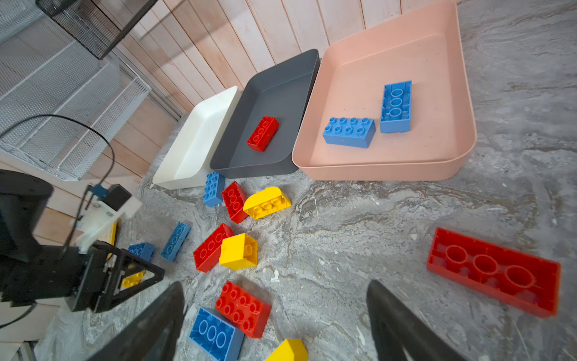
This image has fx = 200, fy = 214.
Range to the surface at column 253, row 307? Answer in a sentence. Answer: The surface at column 253, row 307 lies at roughly 21.9 centimeters from the camera.
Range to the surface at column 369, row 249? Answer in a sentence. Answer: The surface at column 369, row 249 lies at roughly 20.9 centimeters from the camera.
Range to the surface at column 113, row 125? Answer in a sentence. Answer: The surface at column 113, row 125 lies at roughly 55.6 centimeters from the camera.
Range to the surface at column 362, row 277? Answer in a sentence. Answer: The surface at column 362, row 277 lies at roughly 19.9 centimeters from the camera.
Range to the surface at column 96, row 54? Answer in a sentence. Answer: The surface at column 96, row 54 lies at roughly 51.2 centimeters from the camera.
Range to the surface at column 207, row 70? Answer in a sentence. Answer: The surface at column 207, row 70 lies at roughly 62.9 centimeters from the camera.
